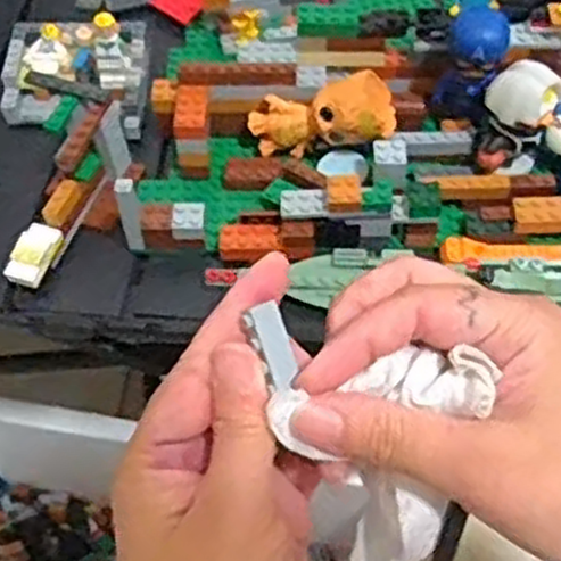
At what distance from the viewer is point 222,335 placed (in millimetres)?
290

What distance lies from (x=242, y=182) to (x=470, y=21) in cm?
14.7

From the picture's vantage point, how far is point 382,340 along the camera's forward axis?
28.2cm

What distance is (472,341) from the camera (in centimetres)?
27.8

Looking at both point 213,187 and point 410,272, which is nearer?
point 410,272

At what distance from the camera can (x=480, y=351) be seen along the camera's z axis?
278 mm

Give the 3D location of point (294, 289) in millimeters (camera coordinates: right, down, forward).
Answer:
(7, 4, 438)

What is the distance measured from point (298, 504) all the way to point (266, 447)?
1.81 inches

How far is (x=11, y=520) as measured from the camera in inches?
32.15

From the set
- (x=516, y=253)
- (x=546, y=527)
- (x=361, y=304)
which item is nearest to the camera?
(x=546, y=527)

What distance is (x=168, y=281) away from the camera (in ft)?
1.50

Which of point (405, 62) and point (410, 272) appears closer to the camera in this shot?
point (410, 272)

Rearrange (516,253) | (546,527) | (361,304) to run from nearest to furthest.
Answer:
(546,527), (361,304), (516,253)

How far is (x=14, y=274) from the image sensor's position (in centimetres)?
44.5

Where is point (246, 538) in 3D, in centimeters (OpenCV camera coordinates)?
(-1.0, 7.8, 26.8)

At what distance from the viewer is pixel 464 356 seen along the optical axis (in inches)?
11.01

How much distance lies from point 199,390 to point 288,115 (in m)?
0.23

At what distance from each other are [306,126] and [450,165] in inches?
3.22

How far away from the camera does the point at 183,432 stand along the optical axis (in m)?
0.29

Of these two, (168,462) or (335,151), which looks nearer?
(168,462)

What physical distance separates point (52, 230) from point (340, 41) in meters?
0.18

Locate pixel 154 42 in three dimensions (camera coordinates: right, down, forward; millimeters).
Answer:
(-80, -152, 566)

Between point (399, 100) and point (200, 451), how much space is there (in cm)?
27.2
